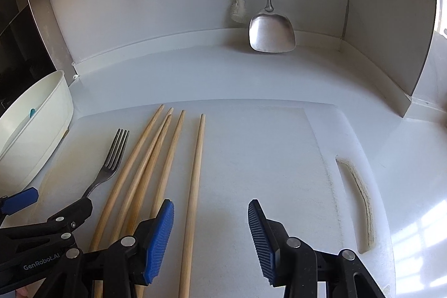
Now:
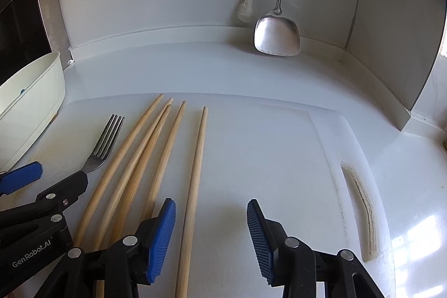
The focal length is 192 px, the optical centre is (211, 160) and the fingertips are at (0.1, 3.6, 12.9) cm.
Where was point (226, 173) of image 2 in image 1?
[224, 176]
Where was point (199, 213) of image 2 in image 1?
[200, 213]
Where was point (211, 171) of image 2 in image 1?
[210, 174]
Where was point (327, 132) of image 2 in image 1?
[322, 128]
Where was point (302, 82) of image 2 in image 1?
[299, 77]
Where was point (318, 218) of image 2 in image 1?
[313, 213]
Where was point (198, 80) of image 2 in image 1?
[196, 86]
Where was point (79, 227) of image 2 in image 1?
[95, 233]
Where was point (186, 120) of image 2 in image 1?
[186, 128]
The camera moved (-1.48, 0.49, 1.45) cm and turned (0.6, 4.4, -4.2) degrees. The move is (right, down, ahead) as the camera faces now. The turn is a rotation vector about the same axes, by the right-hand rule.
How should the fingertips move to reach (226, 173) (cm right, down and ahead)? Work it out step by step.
Same point in image 1: (224, 176)
Lens distortion: small
With the camera's turn undone = (224, 176) rotated by (-0.6, -4.4, 4.2) degrees = (208, 178)
Shift in x = 208 - 226 = -18 px
Pixels from centre = 208 - 211 = -3 px
Depth = (focal length * move right - pixels from centre * move ahead) / shift = (192 * (-1.48) - (-3) * 1.45) / (-18) = (-284.16 - (-4.35)) / (-18) = -279.81 / (-18) = 15.5 cm
Right of the camera = (x - centre x) * depth / focal length = (226 - 211) * 15.5 / 192 = 1.2 cm
Down from the camera = (y - centre y) * depth / focal length = (173 - 160) * 15.5 / 192 = 1.0 cm
Offset = (right, down, depth) - fingertips = (1.2, 1.0, 15.5) - (0.1, 3.6, 12.9) = (1.1, -2.6, 2.6) cm
Between the fingers? no
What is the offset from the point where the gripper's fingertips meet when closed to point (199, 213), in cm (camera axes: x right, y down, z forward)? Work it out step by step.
Same point in image 1: (200, 213)
Lens distortion: small
With the camera's turn undone = (200, 213) rotated by (-0.6, -4.4, 4.2) degrees = (181, 214)
Shift in x = 181 - 199 = -18 px
Pixels from centre = 181 - 211 = -30 px
Depth = (focal length * move right - pixels from centre * move ahead) / shift = (192 * (-1.48) - (-30) * 1.45) / (-18) = (-284.16 - (-43.5)) / (-18) = -240.66 / (-18) = 13.4 cm
Right of the camera = (x - centre x) * depth / focal length = (199 - 211) * 13.4 / 192 = -0.8 cm
Down from the camera = (y - centre y) * depth / focal length = (213 - 160) * 13.4 / 192 = 3.7 cm
Offset = (right, down, depth) - fingertips = (-0.8, 3.7, 13.4) - (0.1, 3.6, 12.9) = (-0.9, 0.1, 0.5) cm
Between the fingers? yes
